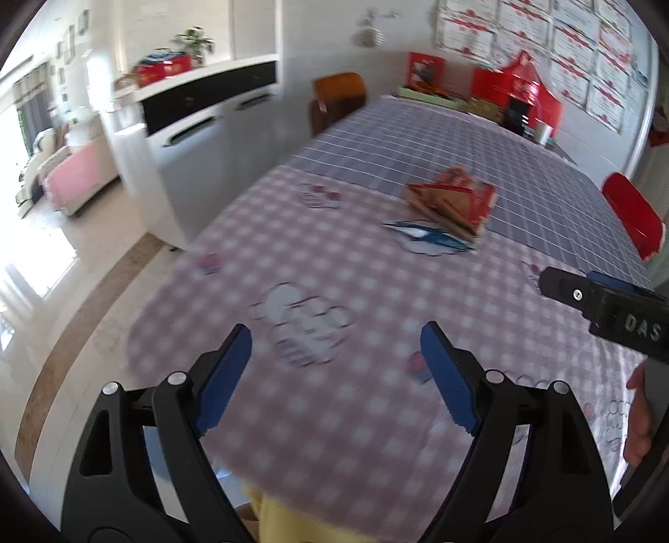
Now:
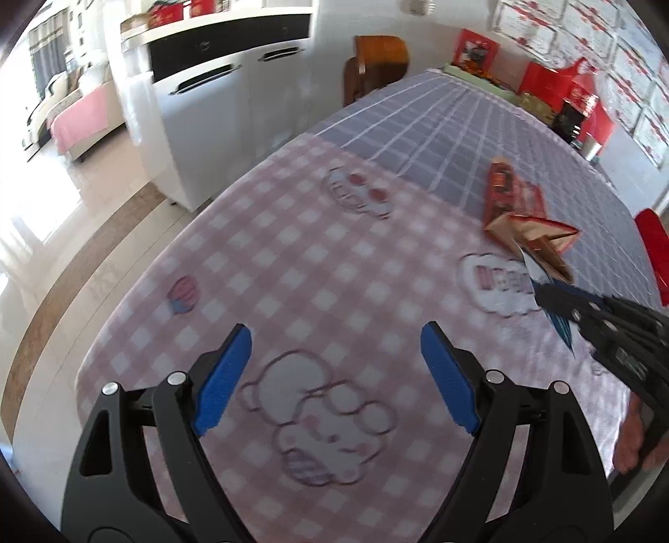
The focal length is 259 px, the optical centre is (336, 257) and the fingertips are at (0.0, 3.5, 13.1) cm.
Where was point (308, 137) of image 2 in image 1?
[283, 168]
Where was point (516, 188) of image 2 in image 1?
[463, 183]
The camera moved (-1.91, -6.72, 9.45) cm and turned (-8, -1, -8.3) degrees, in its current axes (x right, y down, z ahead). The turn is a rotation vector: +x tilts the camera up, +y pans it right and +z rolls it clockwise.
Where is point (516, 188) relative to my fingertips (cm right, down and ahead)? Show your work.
Same point in image 1: (463, 183)
Lens distortion: too large to triangulate
Estimated depth: about 23.4 cm
Right of the camera: about 20.5 cm
Down from the camera: about -7.9 cm
From the fingertips = (right, down, depth) - fingertips = (20.5, -7.9, 23.4) - (0.0, 3.5, 13.1) = (20.5, -11.4, 10.3) cm
Between the fingers? no
